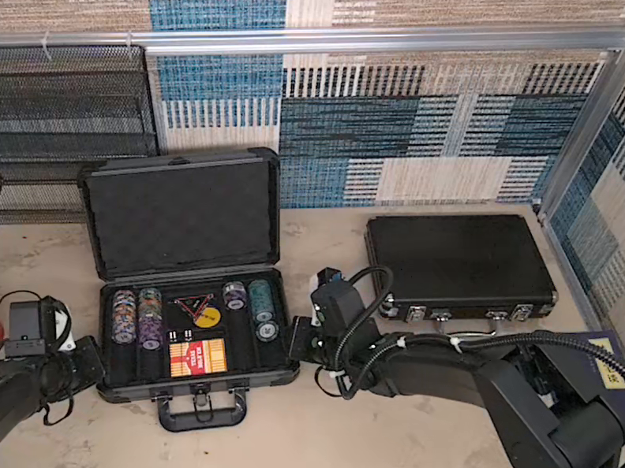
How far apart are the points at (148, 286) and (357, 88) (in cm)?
51.0
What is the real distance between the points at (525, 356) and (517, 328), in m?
0.522
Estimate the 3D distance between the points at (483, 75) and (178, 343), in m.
0.701
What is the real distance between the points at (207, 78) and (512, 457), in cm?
76.3
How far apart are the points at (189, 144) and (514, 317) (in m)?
0.664
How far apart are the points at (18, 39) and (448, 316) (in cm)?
84.3
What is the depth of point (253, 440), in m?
0.931
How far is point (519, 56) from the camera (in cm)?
101.0
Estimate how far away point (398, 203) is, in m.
1.274
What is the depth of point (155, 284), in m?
1.077
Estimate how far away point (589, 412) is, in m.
0.536
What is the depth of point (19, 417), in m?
0.635
